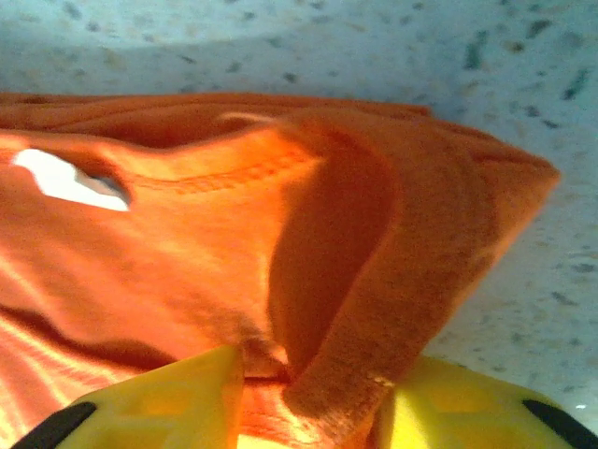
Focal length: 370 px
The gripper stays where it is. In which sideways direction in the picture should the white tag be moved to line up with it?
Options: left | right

right

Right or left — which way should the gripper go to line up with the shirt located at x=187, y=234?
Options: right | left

left

